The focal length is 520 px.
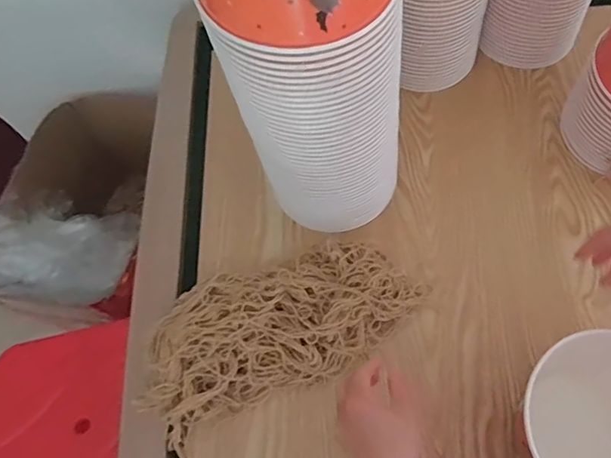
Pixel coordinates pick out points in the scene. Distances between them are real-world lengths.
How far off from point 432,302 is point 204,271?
28.0cm

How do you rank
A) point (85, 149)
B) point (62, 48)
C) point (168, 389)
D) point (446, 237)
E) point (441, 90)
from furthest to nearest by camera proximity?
1. point (85, 149)
2. point (62, 48)
3. point (441, 90)
4. point (446, 237)
5. point (168, 389)

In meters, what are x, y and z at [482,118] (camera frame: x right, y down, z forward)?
(0.256, -0.159, 0.709)

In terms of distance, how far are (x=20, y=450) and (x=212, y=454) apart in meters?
0.37

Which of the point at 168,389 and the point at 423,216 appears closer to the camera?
the point at 168,389

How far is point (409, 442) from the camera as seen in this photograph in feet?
1.42

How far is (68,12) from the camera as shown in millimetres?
963

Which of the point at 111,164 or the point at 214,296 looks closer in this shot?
the point at 214,296

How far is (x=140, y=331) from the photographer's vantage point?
2.191 ft

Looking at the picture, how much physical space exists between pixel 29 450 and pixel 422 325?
57.9cm

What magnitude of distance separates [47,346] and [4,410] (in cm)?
9.4

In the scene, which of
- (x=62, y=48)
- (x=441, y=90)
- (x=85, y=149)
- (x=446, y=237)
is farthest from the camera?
(x=85, y=149)

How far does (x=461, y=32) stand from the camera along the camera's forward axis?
25.46 inches

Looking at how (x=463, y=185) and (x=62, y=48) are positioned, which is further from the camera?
(x=62, y=48)

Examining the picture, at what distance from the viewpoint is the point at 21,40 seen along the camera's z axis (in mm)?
993

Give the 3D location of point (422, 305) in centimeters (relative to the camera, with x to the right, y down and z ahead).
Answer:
(14.3, 9.3, 61.2)

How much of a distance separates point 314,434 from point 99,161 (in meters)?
0.82

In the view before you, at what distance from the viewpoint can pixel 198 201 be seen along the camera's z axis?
2.348ft

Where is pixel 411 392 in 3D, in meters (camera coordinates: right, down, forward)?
(0.122, 0.185, 0.578)

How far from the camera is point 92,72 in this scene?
3.480 ft

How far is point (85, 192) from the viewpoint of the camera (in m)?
1.18

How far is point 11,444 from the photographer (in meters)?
0.81

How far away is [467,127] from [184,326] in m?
0.45
